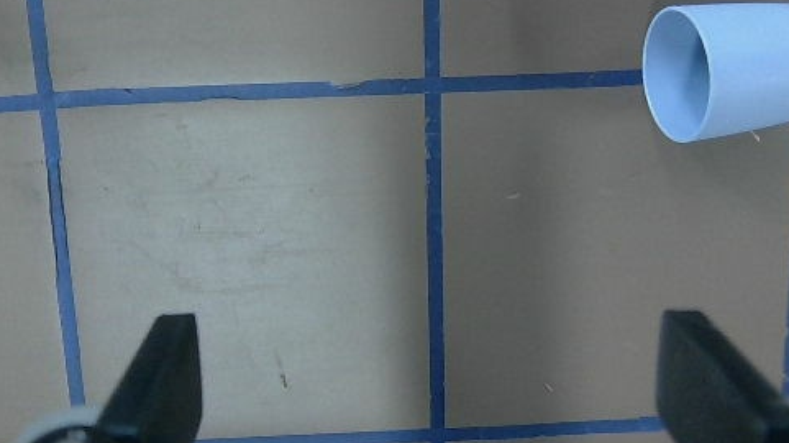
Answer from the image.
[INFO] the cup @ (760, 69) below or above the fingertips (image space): above
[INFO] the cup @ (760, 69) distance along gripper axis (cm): 26.4
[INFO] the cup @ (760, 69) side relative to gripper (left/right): right
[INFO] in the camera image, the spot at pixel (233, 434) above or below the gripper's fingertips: below
